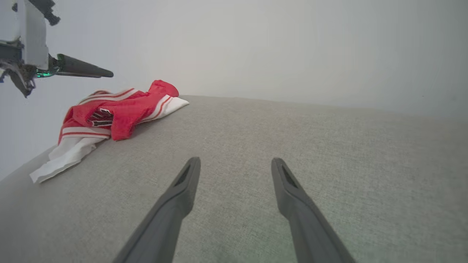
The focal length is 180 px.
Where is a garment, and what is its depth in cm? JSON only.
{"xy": [104, 117], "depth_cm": 32.9}
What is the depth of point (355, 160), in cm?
17.9
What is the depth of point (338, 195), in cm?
15.3
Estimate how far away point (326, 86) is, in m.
0.482
